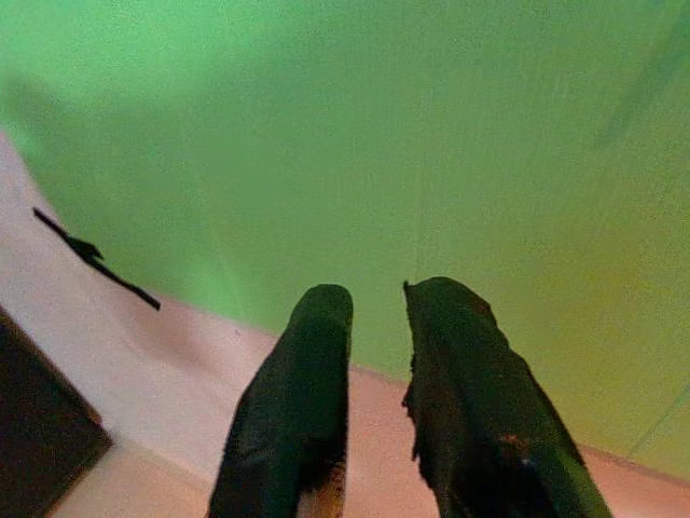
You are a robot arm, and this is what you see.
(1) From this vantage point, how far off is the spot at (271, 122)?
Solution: Estimated at 17.9 cm.
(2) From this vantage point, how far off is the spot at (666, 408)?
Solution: Estimated at 18.2 cm.
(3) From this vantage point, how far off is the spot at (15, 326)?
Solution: Estimated at 65.5 cm.
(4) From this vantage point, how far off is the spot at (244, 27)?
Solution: Estimated at 15.8 cm.
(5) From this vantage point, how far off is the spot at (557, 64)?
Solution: Estimated at 12.3 cm.
